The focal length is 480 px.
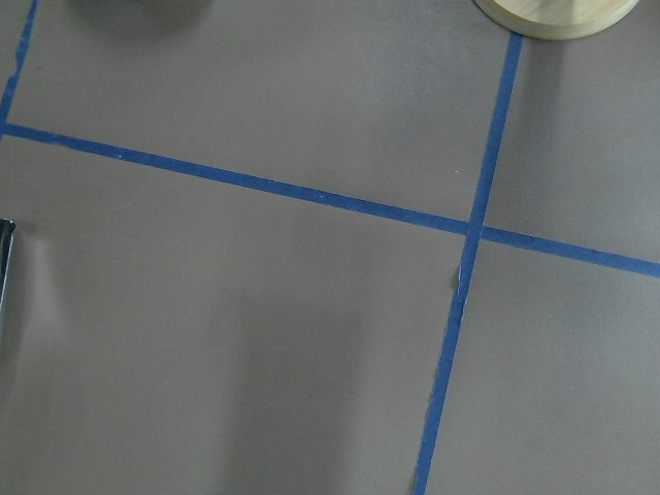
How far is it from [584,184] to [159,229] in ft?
1.08

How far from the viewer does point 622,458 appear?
1.100ft

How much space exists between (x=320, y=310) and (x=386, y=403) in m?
0.08

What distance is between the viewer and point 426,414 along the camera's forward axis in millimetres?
349

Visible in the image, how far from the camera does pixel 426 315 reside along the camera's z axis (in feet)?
1.17

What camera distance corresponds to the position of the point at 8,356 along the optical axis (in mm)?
382

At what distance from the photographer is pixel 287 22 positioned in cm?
38.9

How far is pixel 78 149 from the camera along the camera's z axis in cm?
39.4

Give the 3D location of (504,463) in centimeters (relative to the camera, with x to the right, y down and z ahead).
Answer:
(12.4, 15.6, 34.1)

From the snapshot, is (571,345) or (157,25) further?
(157,25)

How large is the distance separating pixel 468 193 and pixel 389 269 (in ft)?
0.28

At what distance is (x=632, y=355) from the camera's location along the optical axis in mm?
341

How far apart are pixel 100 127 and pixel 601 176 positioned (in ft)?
1.30

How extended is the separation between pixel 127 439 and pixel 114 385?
4.3 cm

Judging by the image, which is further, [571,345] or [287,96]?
[287,96]

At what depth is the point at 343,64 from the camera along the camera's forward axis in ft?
1.25

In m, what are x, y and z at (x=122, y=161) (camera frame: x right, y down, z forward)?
(-0.171, -0.069, 0.390)

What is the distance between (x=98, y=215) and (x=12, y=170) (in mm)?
86

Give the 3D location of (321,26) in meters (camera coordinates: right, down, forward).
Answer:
(-0.008, -0.178, 0.386)

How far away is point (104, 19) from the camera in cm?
40.4

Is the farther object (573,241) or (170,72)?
(170,72)
